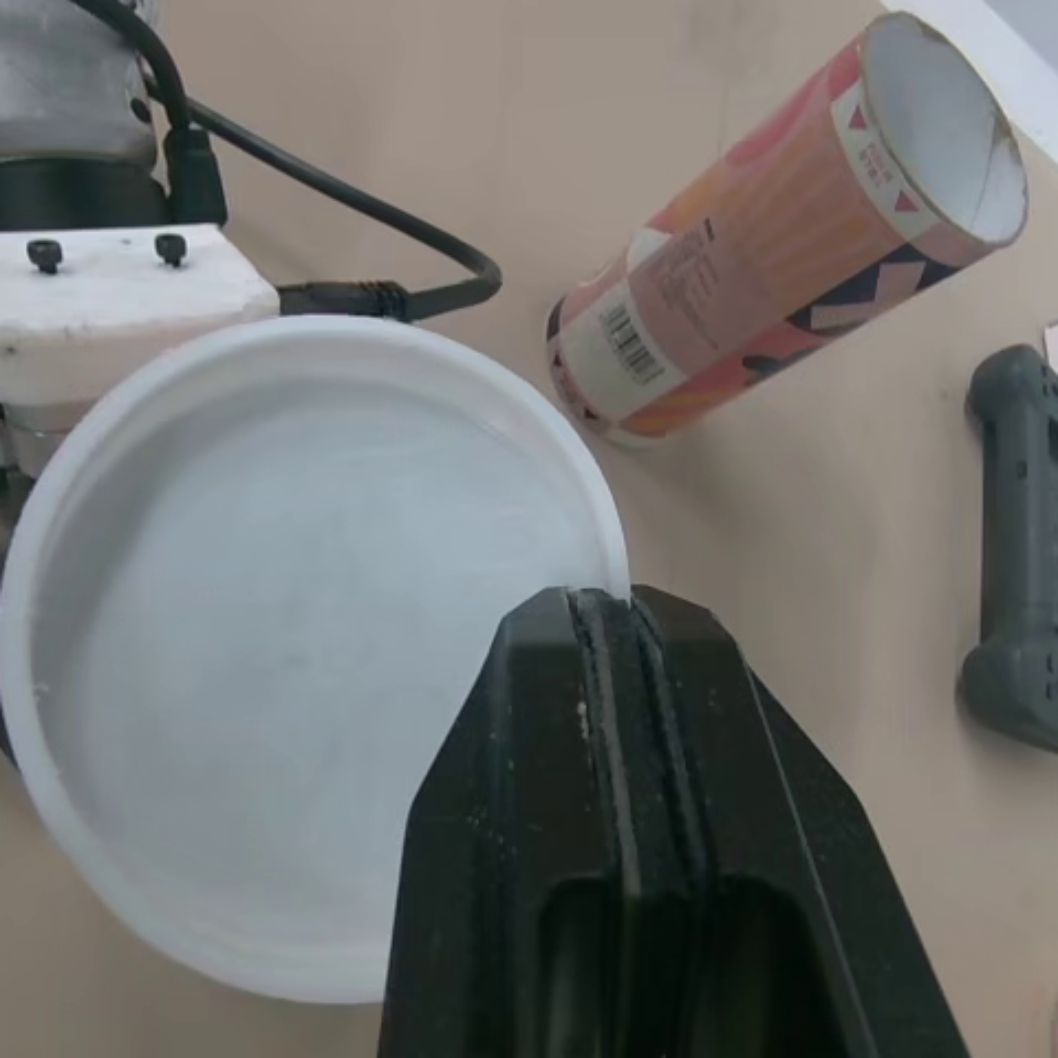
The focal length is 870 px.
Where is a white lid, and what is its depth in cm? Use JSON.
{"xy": [276, 549], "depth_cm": 10.3}
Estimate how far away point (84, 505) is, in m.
0.090
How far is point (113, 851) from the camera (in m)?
0.090
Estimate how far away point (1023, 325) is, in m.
0.554
